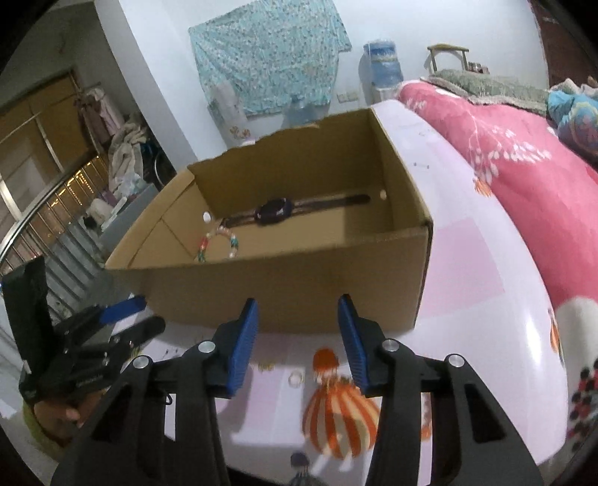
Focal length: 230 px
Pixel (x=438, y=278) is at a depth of 6.9 inches.
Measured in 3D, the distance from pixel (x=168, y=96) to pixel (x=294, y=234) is 68.9 inches.
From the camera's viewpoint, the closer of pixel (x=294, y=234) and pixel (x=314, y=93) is pixel (x=294, y=234).
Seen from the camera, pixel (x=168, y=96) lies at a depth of 49.2 inches.
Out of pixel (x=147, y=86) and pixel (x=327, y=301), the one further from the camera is pixel (x=147, y=86).
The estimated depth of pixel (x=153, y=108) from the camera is 50.2 inches.
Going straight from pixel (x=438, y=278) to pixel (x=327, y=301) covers 4.5 inches.
